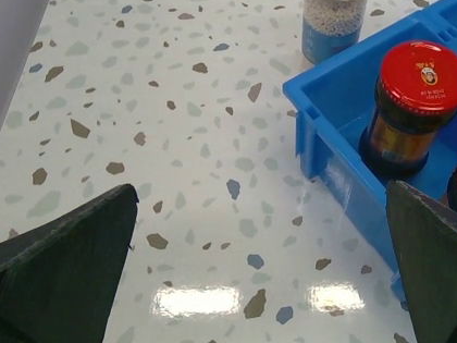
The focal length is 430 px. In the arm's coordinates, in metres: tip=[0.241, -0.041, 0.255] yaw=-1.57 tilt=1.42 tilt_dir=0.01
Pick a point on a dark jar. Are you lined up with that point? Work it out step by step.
Dark jar: pixel (422, 86)
Where the gripper would land if lowered vertically: (279, 310)
Gap right in the picture ≈ 0.107 m
Gap up in the picture ≈ 0.127 m
Picture right, in the arm's axes = (cos(yaw), sin(yaw)) = (cos(-1.57), sin(-1.57)) = (0.001, -1.000)
Picture up, in the arm's axes = (-sin(yaw), cos(yaw)) = (1.000, 0.001)
Move = gap right * picture right + gap up * picture up = 0.107 * (0.001, -1.000) + 0.127 * (1.000, 0.001) = (0.127, -0.107) m
Goal = tip + move = (0.241, -0.041) + (0.127, -0.107) = (0.368, -0.148) m
Length of the move = sqrt(0.127^2 + (-0.107)^2) = 0.166 m
Lined up (within 0.02 m)? 0.166 >= 0.02, so no
